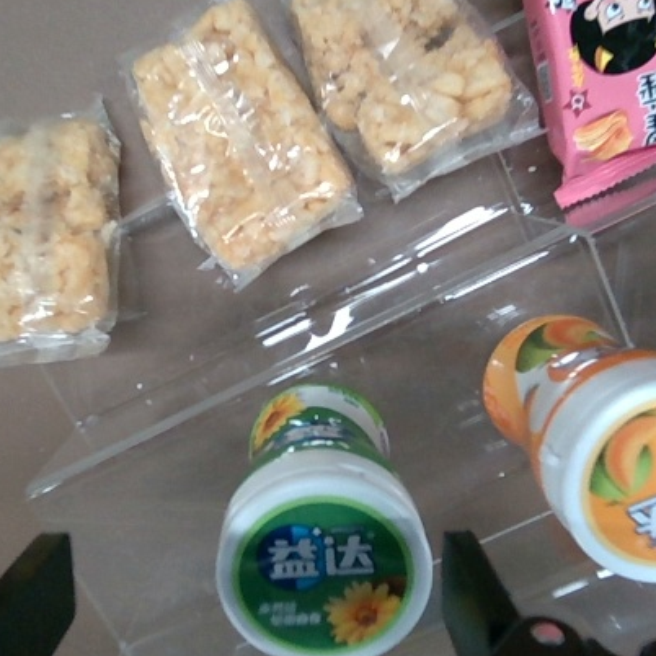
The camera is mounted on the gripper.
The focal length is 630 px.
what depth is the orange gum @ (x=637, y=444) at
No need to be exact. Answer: Approximately 15 centimetres.
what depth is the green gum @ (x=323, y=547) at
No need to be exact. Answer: Approximately 15 centimetres.
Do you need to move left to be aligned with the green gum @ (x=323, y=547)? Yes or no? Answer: no
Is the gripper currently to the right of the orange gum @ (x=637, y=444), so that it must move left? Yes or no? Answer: no
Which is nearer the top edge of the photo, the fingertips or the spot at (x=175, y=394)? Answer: The spot at (x=175, y=394) is nearer the top of the photo than the fingertips.
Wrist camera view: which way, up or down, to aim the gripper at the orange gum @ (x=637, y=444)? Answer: It's up.
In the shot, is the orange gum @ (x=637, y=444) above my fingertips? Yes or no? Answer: Yes.
